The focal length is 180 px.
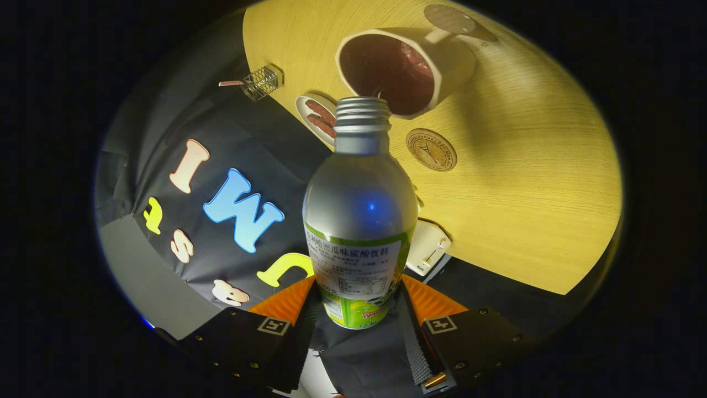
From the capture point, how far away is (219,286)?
714 mm

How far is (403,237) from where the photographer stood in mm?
84

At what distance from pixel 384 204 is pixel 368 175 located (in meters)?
0.016

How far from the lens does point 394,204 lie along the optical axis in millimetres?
77

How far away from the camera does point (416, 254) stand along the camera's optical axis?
1.486 feet

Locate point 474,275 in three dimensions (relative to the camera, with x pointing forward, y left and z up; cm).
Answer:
(72.0, -58.4, -40.4)

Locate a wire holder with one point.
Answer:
(261,82)

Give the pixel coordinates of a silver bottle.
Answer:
(359, 204)

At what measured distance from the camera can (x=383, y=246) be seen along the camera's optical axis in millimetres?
80

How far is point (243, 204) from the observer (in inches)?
26.94

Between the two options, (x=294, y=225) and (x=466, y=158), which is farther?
(x=294, y=225)

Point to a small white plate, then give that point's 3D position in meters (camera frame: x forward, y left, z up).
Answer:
(302, 108), at (0.420, 0.158, 0.315)

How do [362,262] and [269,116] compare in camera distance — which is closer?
[362,262]

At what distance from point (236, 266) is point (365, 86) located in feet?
3.261

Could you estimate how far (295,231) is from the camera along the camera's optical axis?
2.436ft

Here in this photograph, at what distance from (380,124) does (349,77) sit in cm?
9.3

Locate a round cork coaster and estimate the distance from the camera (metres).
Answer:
(432, 149), 0.270 metres

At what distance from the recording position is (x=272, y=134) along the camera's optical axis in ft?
2.145

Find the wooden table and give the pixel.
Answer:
[525, 182]

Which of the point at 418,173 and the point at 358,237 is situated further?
the point at 418,173

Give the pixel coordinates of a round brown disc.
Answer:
(448,17)

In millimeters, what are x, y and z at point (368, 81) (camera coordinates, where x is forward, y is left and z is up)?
(120, -8, 123)

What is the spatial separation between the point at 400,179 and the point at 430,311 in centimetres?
8.7
